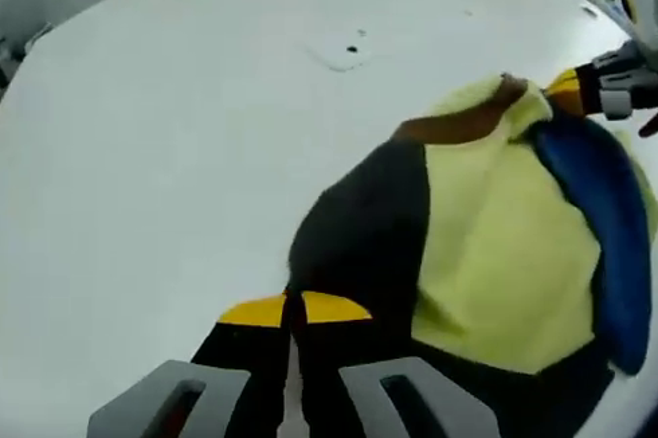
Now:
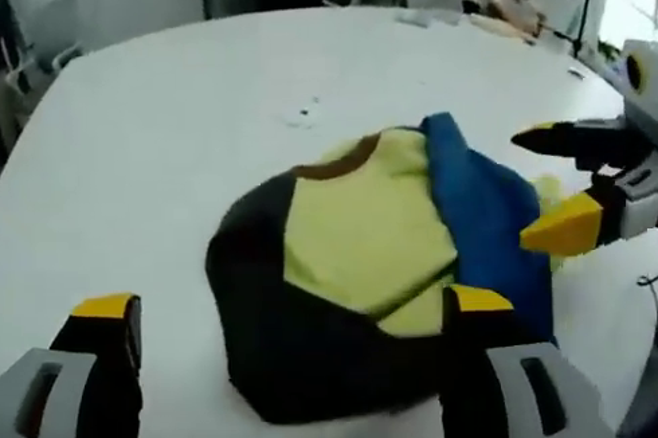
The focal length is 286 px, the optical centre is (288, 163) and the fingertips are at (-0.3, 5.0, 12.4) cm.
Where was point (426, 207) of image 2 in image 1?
[549, 182]
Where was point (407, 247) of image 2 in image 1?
[551, 239]
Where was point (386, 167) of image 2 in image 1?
[510, 129]
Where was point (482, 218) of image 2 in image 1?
[610, 198]
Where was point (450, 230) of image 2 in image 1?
[585, 214]
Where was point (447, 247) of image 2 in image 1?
[590, 239]
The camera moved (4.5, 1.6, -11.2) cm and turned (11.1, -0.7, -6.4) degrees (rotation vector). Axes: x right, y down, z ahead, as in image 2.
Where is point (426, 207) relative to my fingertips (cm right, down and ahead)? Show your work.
Match in image 1: (549, 182)
Lens distortion: too large to triangulate
Depth: about 23.3 cm
Right of the camera: about 12.4 cm
Down from the camera: about 4.0 cm
Offset = (right, down, depth) - fingertips = (12.4, 4.0, 23.3) - (-0.3, 5.0, 12.4) = (12.7, -1.0, 10.9) cm
Between the fingers? no
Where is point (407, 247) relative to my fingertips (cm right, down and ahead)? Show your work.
Match in image 1: (551, 239)
Lens distortion: too large to triangulate
Depth: about 19.9 cm
Right of the camera: about 9.2 cm
Down from the camera: about 6.5 cm
Offset = (right, down, depth) - fingertips = (9.2, 6.5, 19.9) - (-0.3, 5.0, 12.4) = (9.5, 1.5, 7.5) cm
Between the fingers? no
